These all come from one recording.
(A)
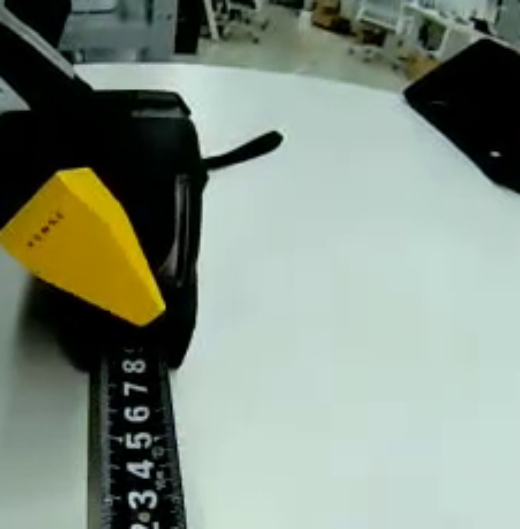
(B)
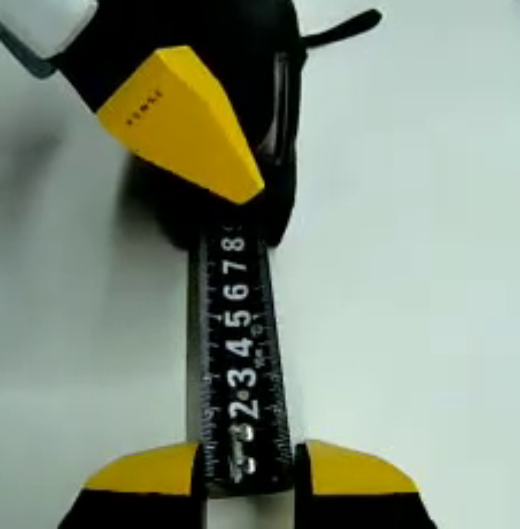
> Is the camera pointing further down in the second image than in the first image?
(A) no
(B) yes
(B)
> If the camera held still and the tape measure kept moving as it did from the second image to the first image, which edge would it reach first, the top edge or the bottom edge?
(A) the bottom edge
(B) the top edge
(A)
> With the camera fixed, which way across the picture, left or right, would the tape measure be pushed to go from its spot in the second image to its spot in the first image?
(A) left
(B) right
(A)
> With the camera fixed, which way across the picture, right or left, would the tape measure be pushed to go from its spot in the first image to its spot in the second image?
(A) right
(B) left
(A)
